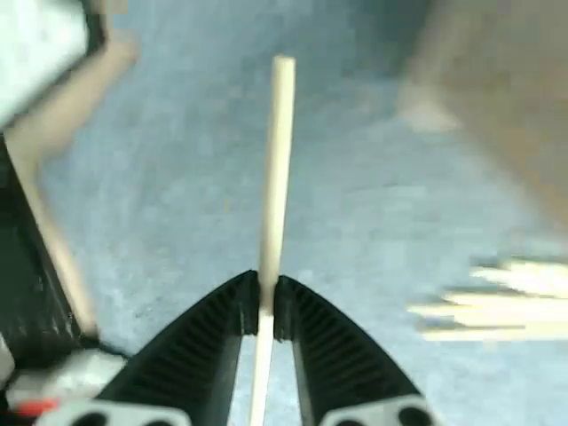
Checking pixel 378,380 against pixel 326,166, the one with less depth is pixel 378,380.
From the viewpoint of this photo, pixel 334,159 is 17.6 centimetres away.
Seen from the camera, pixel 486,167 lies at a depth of 18.6 centimetres.
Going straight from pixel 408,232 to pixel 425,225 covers 0.9 centimetres.
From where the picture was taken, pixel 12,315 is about 19.8 centimetres away.
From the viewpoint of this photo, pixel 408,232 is 19.9 centimetres away.
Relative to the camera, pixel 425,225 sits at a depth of 19.8 centimetres.
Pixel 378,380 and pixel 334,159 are 10.8 centimetres apart.
